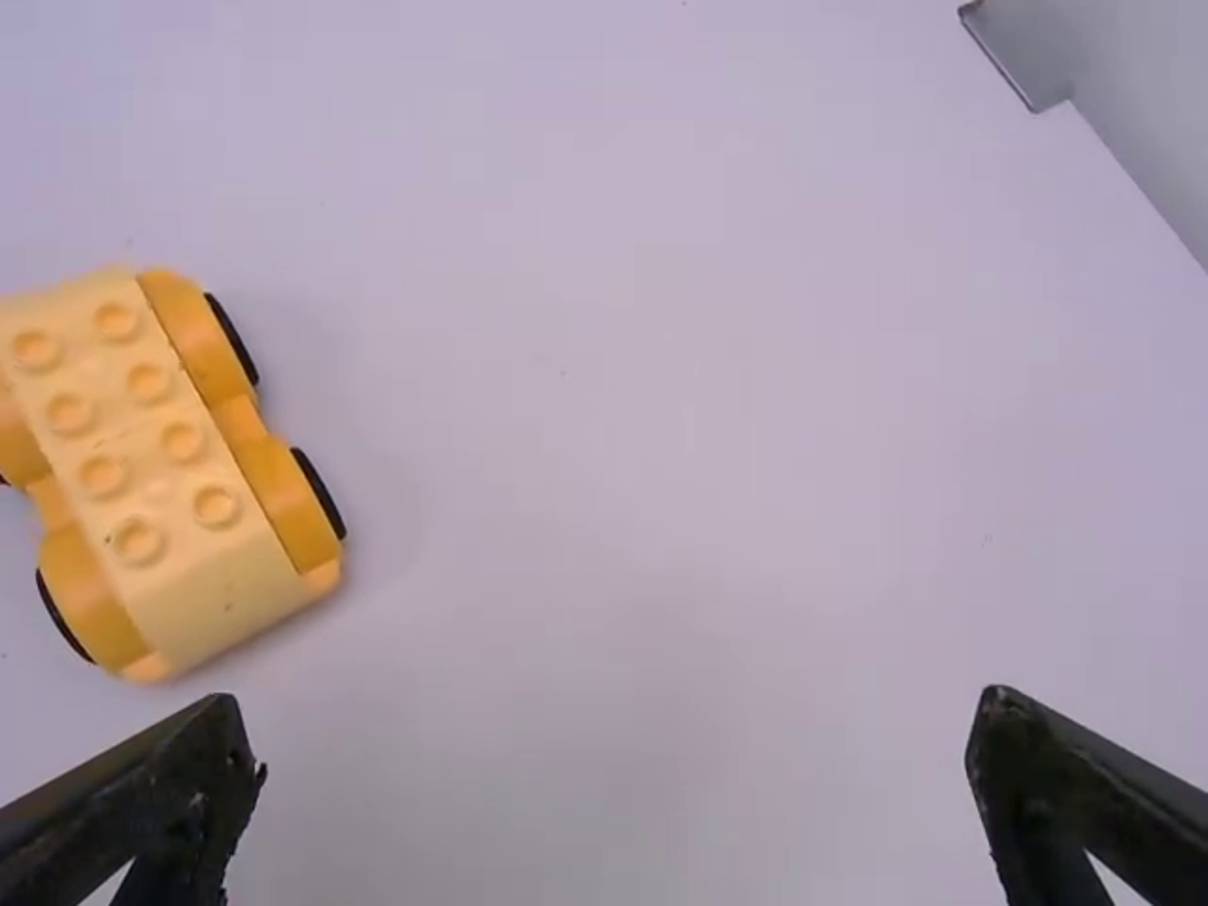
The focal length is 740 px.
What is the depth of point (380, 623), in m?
0.20
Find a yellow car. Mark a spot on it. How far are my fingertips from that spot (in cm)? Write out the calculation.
Where the fingertips would meet: pixel (611, 733), depth: about 9.5 cm
Yellow car: pixel (151, 470), depth: about 15.5 cm
Forward = object depth - fingertip depth = 15.5 - 9.5 = 6.0 cm
Right of the fingertips: about -9.7 cm
Down from the fingertips: about -3.3 cm
Distance = sqrt(forward^2 + right^2 + down^2) = sqrt(6.0^2 + (-9.7)^2 + (-3.3)^2) = 11.9 cm
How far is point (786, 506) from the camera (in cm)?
24.3
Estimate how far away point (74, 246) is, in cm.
20.4
